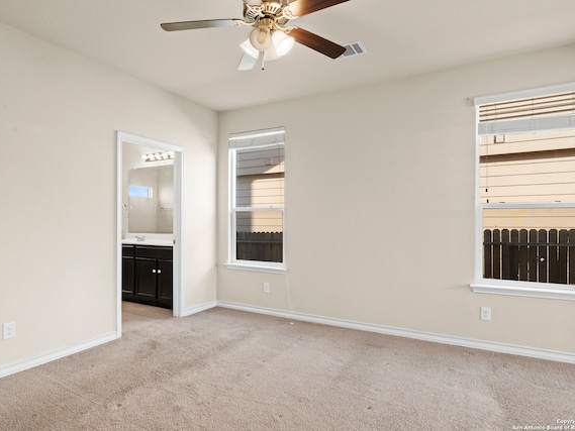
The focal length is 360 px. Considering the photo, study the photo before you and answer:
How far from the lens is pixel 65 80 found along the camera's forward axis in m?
3.02

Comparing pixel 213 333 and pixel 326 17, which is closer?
pixel 326 17

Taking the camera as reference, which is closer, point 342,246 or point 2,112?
point 2,112

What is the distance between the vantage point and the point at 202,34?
279 centimetres

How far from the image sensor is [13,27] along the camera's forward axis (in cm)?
267

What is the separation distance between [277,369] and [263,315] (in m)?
1.60

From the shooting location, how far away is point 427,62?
10.9 feet

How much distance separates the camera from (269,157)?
15.0 feet

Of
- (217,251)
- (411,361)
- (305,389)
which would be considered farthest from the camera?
(217,251)

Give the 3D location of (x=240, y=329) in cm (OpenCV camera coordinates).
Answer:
(-51, 123, 382)

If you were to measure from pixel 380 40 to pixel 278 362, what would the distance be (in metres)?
2.77

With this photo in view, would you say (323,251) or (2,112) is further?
(323,251)

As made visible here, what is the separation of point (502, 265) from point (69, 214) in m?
3.95

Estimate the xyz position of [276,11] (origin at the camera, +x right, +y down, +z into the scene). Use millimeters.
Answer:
(-63, -1114, 1949)

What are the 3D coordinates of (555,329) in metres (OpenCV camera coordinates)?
(2.27, 0.97, 3.11)

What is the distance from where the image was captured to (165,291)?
15.2 ft

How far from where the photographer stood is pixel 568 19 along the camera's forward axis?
2.67 m

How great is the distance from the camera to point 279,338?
356 centimetres

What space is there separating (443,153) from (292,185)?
5.48ft

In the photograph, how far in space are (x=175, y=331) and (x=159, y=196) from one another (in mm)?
2619

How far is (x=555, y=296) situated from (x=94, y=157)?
13.9ft

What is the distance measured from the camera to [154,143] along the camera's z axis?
152 inches

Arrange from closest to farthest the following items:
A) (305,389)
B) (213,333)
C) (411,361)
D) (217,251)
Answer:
(305,389) → (411,361) → (213,333) → (217,251)
